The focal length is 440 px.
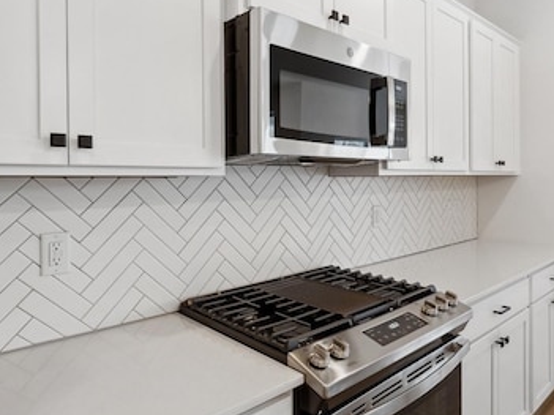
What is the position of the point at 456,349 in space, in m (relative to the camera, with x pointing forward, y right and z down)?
(1.44, 0.61, 0.48)

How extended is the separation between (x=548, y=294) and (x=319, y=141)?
1763mm

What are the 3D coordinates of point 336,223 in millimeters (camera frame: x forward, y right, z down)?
(2091, 296, 73)

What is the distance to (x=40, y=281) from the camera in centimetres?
129

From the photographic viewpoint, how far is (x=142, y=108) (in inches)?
45.7

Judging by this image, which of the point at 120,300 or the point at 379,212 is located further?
the point at 379,212

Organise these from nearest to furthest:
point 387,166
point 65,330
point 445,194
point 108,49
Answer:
point 108,49, point 65,330, point 387,166, point 445,194

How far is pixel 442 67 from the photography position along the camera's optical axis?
217 cm

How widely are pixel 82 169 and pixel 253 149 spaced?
1.43 feet

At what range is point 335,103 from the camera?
149 centimetres

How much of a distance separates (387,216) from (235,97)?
1343 mm

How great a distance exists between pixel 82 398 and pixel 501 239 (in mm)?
2842

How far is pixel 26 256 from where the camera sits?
50.0 inches

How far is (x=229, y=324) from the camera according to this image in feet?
4.30

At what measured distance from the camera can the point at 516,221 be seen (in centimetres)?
291

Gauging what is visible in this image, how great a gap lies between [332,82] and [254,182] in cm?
51

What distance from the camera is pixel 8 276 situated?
4.08 feet

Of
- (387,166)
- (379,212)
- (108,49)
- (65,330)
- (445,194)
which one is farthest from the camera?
(445,194)

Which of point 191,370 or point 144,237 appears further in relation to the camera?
point 144,237

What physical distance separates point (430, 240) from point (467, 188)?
65 centimetres

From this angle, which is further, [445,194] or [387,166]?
[445,194]

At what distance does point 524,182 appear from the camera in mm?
2852

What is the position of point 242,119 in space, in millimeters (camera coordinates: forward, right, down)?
(1295, -97, -263)
